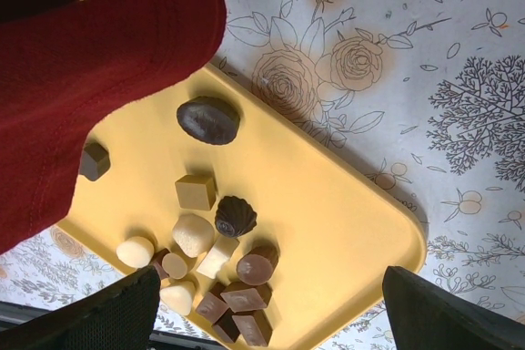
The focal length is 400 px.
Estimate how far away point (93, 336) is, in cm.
9.5
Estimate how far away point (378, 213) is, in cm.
23.6
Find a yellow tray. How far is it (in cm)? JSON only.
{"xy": [344, 231], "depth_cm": 25.4}
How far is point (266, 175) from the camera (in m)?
0.251
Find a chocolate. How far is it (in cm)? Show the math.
Position in the image: (207, 118)
Opposite edges: (177, 109), (237, 129)
Apparent size = √((237 − 177)² + (129 − 109)²) = 63 px
Actual size ≈ 3.6 cm
Depth = focal length × actual size ÷ apparent size = 400 × 3.6 ÷ 63 = 22.9 cm
